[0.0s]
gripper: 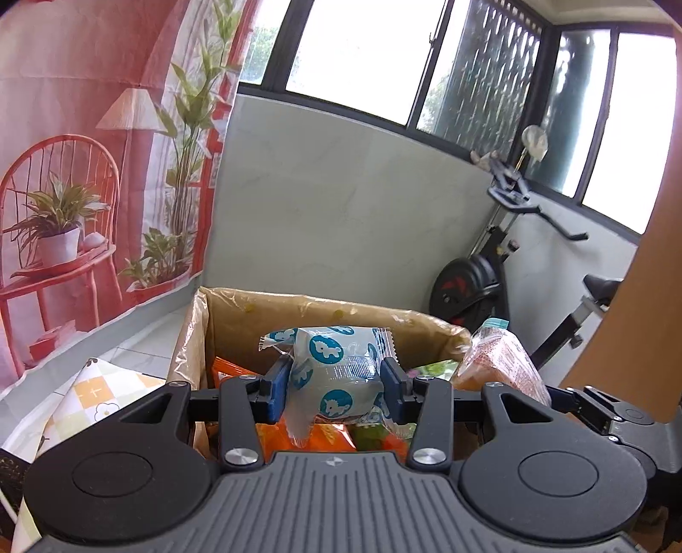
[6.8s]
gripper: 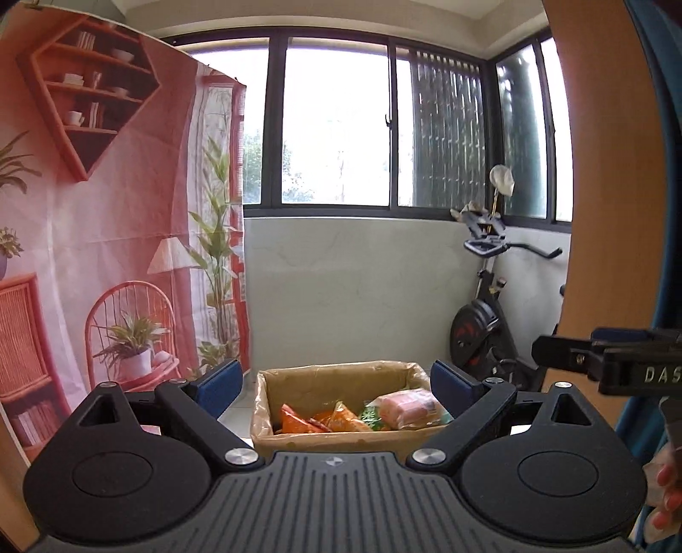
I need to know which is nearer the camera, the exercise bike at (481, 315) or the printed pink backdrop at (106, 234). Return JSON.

{"result": "printed pink backdrop"}

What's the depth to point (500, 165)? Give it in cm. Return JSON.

{"result_cm": 178.5}

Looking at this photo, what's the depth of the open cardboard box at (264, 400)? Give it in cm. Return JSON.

{"result_cm": 47.9}

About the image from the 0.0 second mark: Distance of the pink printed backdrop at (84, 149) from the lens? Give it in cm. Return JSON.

{"result_cm": 55.3}

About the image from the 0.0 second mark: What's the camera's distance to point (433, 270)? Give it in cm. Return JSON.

{"result_cm": 178.5}

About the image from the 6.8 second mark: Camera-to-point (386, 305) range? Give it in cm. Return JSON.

{"result_cm": 190.1}

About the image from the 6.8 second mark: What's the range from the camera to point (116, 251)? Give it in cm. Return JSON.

{"result_cm": 82.6}

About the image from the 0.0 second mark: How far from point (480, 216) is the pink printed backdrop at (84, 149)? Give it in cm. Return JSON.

{"result_cm": 183.6}

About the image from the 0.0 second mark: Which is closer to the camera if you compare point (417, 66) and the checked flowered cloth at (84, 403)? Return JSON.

{"result": "checked flowered cloth at (84, 403)"}

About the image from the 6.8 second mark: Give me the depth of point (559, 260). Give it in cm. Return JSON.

{"result_cm": 125.8}

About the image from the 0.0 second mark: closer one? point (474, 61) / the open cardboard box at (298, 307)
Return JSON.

{"result": "open cardboard box at (298, 307)"}

